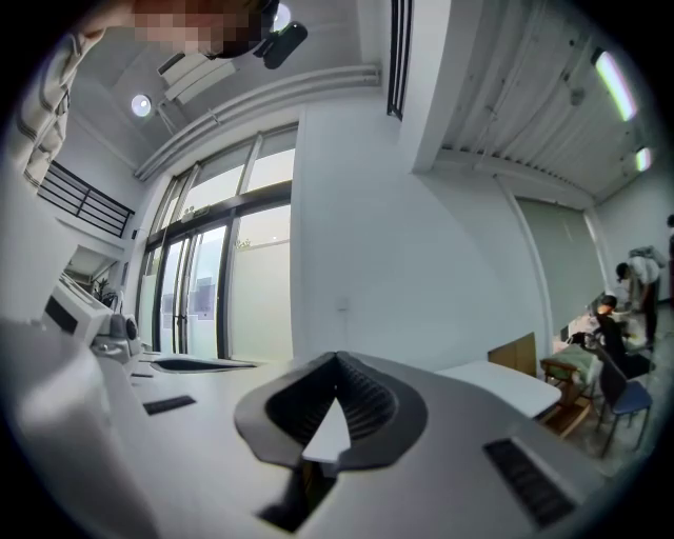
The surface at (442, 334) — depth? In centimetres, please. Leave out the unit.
93.0
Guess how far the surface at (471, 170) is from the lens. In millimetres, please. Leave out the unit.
1206
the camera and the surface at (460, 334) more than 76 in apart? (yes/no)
no
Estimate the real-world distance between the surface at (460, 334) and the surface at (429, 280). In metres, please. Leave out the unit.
0.453
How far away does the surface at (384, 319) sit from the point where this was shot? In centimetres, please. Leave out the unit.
99.8
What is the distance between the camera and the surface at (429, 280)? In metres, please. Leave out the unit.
1.030
